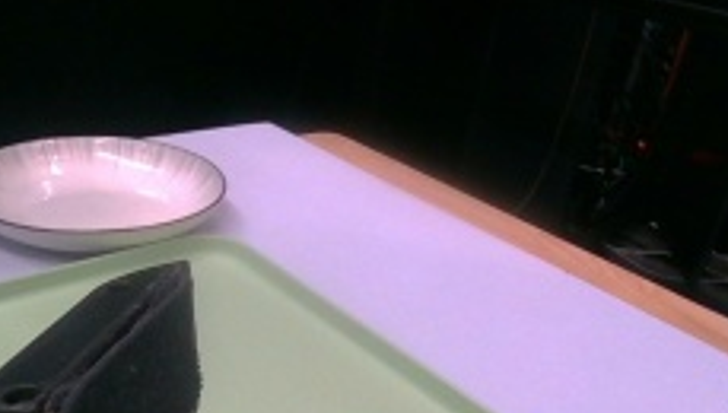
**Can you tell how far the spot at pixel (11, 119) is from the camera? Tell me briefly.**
85.0 cm.

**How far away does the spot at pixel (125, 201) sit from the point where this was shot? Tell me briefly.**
The spot at pixel (125, 201) sits about 55.8 cm away.

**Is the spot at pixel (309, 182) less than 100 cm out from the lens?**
Yes.

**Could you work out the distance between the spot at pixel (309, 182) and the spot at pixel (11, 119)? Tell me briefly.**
That's roughly 42.6 cm.

